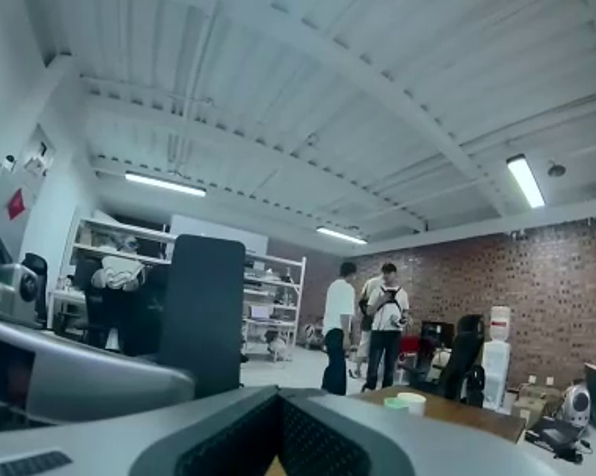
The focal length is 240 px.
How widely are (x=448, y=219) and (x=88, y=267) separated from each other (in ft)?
17.870

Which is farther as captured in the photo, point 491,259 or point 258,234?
point 258,234

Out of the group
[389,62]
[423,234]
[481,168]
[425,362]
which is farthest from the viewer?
[423,234]

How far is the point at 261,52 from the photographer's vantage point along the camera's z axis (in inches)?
63.89

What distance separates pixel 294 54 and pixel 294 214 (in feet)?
10.167

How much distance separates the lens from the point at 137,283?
1.386 metres

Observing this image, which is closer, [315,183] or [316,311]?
[315,183]

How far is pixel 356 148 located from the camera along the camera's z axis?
2.648 metres

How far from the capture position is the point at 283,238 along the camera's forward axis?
183.13 inches

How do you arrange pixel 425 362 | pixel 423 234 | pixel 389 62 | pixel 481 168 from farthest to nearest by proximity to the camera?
1. pixel 423 234
2. pixel 425 362
3. pixel 481 168
4. pixel 389 62

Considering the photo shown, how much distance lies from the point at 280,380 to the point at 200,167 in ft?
10.354

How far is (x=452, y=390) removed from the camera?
141.4 centimetres

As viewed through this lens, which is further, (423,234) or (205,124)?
(423,234)

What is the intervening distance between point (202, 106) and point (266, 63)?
847 millimetres

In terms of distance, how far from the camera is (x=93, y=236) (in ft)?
9.921

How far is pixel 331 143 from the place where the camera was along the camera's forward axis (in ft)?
8.608

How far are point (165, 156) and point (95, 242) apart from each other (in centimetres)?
183.0

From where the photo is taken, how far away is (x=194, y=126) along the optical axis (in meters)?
2.396

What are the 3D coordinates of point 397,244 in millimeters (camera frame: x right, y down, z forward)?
(1925, 94, 4516)

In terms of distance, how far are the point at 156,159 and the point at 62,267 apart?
6.903ft

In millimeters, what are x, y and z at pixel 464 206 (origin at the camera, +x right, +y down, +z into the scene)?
(2557, -537, 3343)

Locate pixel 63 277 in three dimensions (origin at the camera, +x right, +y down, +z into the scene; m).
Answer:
(-3.114, 0.426, 2.303)

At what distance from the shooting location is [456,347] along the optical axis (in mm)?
1427
